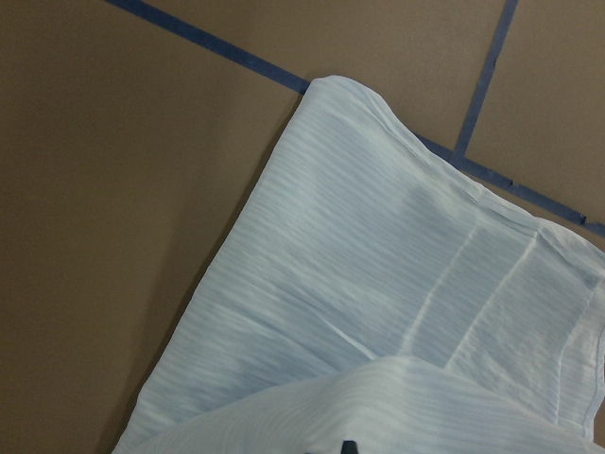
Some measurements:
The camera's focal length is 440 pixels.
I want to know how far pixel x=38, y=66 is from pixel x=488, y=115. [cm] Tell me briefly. The distance of pixel x=38, y=66 from pixel x=488, y=115 is about 30.7 cm.
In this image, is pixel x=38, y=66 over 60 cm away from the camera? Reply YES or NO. NO
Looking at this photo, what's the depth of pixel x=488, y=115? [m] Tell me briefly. The z-distance from the camera to pixel x=488, y=115 is 0.331 m.
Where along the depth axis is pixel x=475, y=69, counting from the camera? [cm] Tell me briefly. Pixel x=475, y=69 is at a depth of 32.8 cm.
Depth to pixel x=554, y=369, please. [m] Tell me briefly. In camera coordinates, pixel x=554, y=369 has a depth of 0.352 m.
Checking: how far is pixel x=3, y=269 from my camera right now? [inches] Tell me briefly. The estimated depth of pixel x=3, y=269 from the camera is 10.4 in.
